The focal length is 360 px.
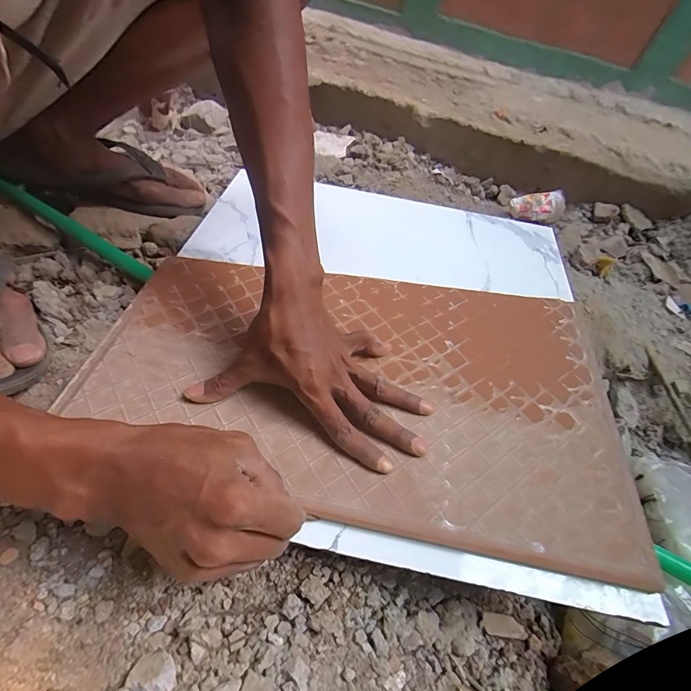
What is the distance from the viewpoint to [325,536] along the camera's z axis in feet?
0.887

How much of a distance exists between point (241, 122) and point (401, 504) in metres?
0.326

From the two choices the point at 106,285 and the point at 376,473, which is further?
the point at 106,285

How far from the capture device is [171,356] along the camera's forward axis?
0.341 m

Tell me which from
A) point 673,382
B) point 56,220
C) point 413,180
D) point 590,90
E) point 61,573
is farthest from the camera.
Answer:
point 590,90

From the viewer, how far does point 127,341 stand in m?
0.346

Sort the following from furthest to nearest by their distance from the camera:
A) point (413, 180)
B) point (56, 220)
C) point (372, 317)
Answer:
point (413, 180), point (56, 220), point (372, 317)

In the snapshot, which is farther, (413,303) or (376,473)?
(413,303)

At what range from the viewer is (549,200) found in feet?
2.394

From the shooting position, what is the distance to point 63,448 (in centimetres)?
19.3

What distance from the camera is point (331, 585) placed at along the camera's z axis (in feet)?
0.940

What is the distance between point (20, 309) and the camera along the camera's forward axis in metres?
0.347

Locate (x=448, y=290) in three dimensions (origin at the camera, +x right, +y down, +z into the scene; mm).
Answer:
(123, -66, 431)

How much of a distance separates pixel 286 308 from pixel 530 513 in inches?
9.92

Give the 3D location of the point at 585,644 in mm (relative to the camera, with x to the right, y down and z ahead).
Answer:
(226, 282, 339)

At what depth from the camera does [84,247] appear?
0.464 metres

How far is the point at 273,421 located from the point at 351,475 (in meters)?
0.081

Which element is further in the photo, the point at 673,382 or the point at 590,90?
the point at 590,90

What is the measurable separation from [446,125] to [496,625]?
0.836m

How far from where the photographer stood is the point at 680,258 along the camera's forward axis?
28.12 inches

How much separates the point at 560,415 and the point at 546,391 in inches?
1.06

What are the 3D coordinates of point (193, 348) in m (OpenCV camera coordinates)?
(-0.147, 0.003, 0.350)

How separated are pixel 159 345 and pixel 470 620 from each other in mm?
372
